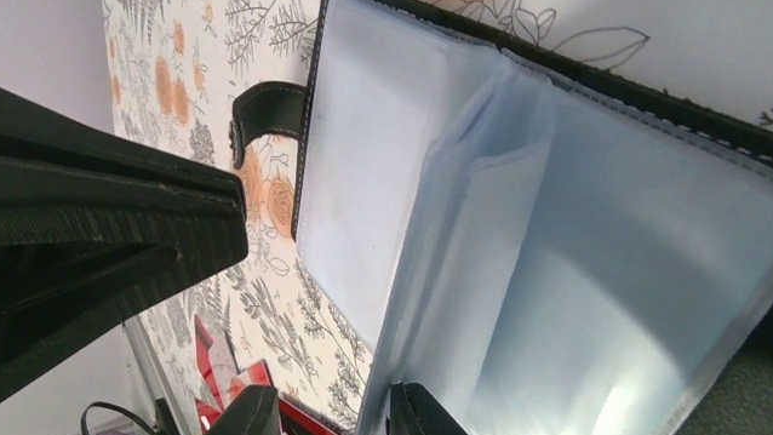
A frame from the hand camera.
Q: left or right for the black card holder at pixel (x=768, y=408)
A: right
